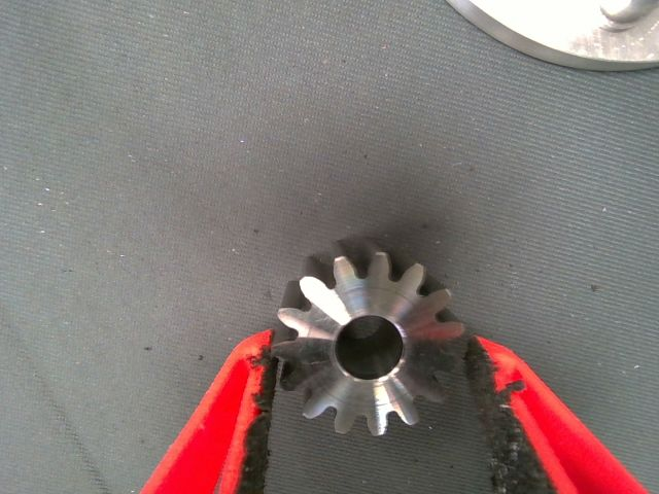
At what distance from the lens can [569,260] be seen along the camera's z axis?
110 millimetres

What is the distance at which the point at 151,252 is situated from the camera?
0.339 ft

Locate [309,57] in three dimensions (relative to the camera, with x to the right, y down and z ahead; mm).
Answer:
(-7, -48, 98)

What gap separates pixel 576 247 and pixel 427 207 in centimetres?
4.3

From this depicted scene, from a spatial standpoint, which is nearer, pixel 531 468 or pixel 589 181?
pixel 531 468

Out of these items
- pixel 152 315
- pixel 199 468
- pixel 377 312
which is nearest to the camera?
pixel 199 468

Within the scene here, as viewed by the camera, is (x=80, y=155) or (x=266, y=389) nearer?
(x=266, y=389)

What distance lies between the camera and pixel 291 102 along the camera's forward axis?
100 mm

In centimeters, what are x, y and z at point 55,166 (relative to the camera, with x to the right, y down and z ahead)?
(-7.0, -2.1, 9.9)

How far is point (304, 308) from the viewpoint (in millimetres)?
87

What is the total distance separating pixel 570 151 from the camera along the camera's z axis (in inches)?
4.14

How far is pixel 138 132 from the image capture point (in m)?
0.10

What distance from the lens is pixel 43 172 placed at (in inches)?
3.89

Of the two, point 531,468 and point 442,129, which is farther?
point 442,129

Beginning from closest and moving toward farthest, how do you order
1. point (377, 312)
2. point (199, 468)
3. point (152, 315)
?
point (199, 468), point (377, 312), point (152, 315)

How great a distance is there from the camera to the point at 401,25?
98 millimetres

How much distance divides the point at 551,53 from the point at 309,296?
8.2cm

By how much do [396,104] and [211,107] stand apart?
0.05m

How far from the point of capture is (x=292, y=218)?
10.4 centimetres

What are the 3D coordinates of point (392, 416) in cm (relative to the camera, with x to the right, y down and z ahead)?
(1.6, 4.6, 11.1)

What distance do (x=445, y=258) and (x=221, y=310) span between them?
0.06m

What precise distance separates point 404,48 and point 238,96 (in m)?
0.04
